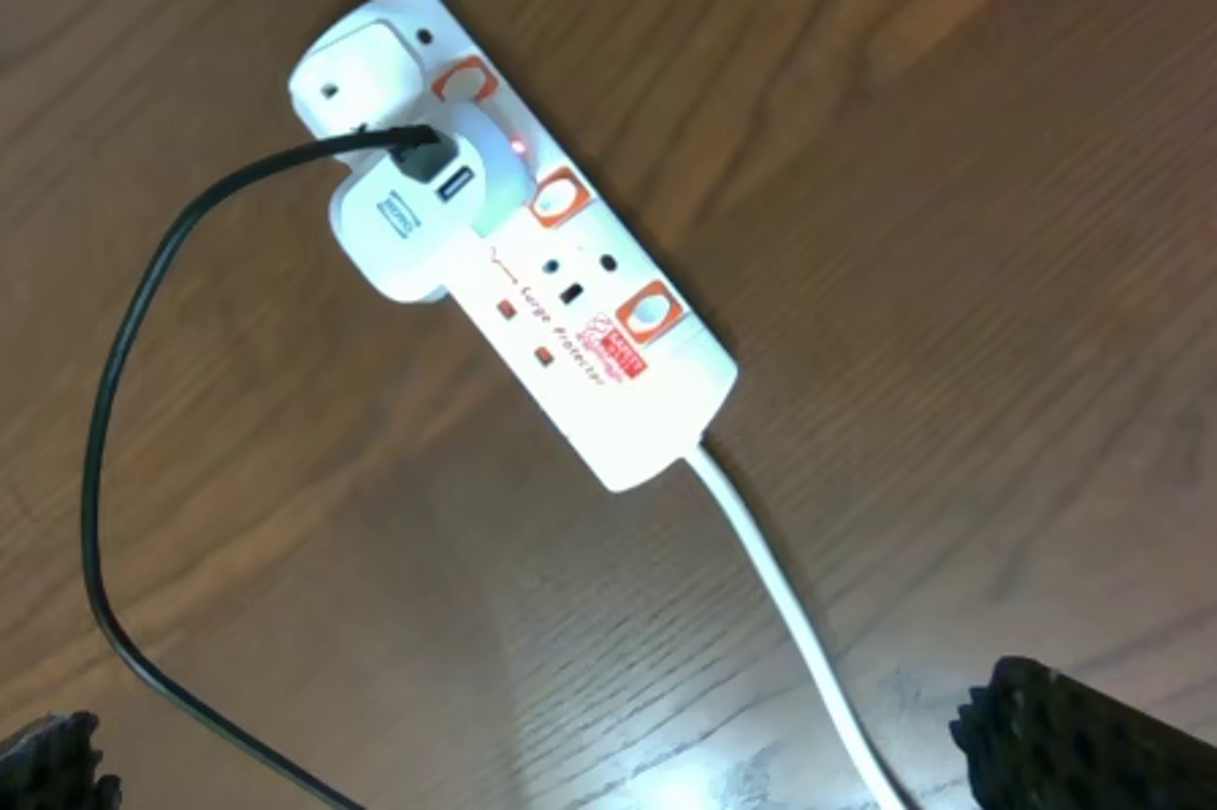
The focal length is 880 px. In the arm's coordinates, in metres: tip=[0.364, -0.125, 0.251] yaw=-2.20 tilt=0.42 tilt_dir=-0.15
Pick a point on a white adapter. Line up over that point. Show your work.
White adapter: at (402, 226)
Spot straight below the gripper: (637, 491)
Error right in the image: about -0.078 m
Error up in the image: about 0.095 m
Image right, in the arm's axes = (cos(yaw), sin(yaw)) = (cos(-2.20), sin(-2.20)) = (-0.589, -0.808)
Image up, in the arm's axes = (-sin(yaw), cos(yaw)) = (0.808, -0.589)
Move = error right * image right + error up * image up = -0.078 * (-0.589, -0.808) + 0.095 * (0.808, -0.589) = (0.123, 0.007) m
New position = tip + move = (0.364, -0.125) + (0.123, 0.007) = (0.487, -0.118) m
Distance to move = sqrt(0.123^2 + 0.007^2) = 0.123 m
Lined up before moving (within 0.02 m)? 0.123 >= 0.02, so no
